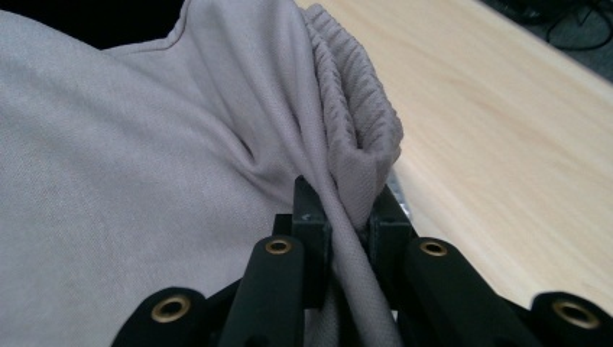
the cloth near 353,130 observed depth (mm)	110
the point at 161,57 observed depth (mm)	223
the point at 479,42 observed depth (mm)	324
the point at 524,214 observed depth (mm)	239
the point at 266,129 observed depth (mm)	171
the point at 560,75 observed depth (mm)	300
